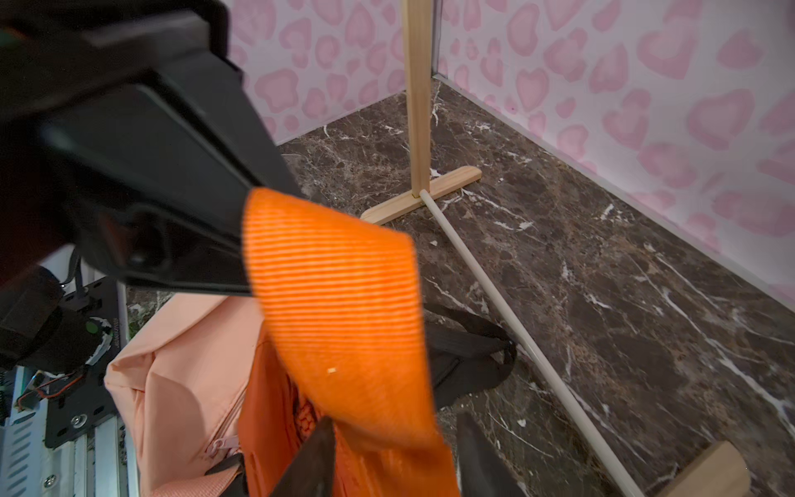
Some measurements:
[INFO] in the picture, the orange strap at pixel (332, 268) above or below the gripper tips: above
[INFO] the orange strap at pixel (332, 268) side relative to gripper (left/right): left
